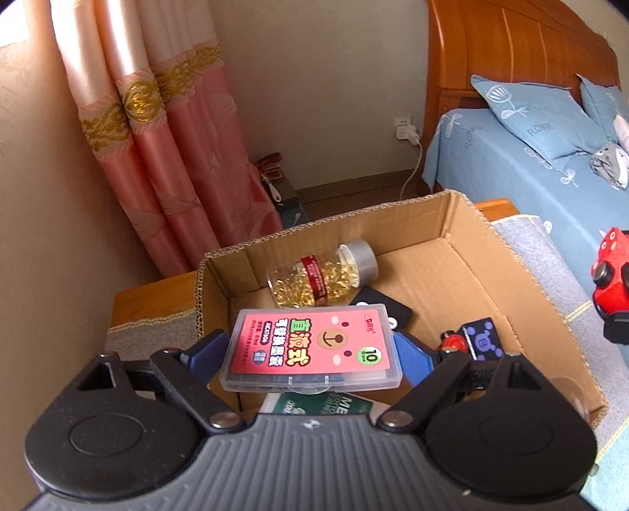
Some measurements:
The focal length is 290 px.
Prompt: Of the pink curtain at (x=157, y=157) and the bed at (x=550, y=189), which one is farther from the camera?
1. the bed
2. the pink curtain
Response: 1

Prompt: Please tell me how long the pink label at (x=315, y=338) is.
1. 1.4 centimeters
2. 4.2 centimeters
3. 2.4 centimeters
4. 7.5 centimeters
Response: 4

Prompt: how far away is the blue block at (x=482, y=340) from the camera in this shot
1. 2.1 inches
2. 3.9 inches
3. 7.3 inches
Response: 3

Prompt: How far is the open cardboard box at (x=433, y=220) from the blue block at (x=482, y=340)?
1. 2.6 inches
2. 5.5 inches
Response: 2

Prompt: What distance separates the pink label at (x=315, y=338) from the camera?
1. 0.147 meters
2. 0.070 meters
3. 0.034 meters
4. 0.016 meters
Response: 1

